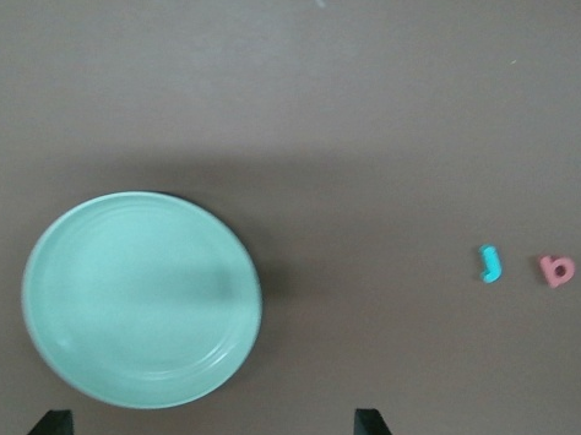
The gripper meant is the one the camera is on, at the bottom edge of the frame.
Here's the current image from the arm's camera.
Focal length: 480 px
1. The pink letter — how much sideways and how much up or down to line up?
Right 29.2 cm; up 1.4 cm
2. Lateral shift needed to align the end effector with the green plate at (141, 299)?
Left 8.2 cm
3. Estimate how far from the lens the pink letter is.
Approx. 42.5 cm
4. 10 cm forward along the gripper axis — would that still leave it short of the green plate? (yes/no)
Yes
